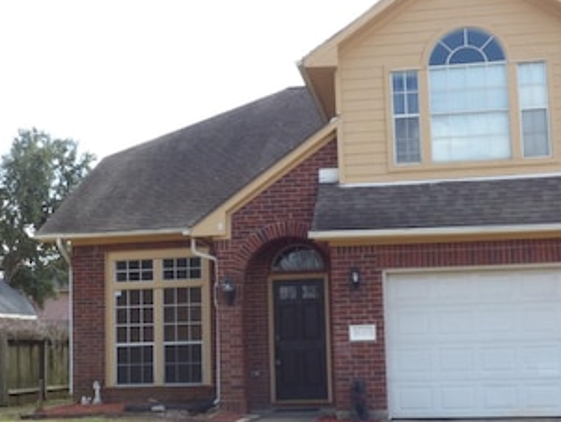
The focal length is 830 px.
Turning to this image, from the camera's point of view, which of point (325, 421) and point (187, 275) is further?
point (187, 275)

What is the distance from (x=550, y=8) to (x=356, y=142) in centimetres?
345

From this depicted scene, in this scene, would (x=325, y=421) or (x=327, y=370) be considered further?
(x=327, y=370)

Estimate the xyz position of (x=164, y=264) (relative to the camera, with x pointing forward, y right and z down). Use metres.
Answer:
(15.09, -2.11, 0.97)

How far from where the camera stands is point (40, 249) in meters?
43.8

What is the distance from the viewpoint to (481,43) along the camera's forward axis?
497 inches

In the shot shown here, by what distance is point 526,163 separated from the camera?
40.0 ft

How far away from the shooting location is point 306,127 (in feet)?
57.7

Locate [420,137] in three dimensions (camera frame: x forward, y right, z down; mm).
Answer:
(12539, 2094, -1097)

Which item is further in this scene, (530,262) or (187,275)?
(187,275)

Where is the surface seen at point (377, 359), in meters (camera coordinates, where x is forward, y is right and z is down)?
(11.57, 1.36, 2.08)

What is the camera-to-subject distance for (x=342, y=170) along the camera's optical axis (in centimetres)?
1256

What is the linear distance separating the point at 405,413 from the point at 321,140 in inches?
167

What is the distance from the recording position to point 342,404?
1163 cm

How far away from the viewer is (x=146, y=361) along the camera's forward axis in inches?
585

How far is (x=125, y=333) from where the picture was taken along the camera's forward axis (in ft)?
49.1

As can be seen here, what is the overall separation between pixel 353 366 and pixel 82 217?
21.0ft

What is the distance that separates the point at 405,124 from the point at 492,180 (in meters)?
1.55

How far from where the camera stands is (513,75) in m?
12.5

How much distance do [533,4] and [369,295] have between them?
5.00 metres

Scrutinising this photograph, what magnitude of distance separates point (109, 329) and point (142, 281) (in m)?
1.06
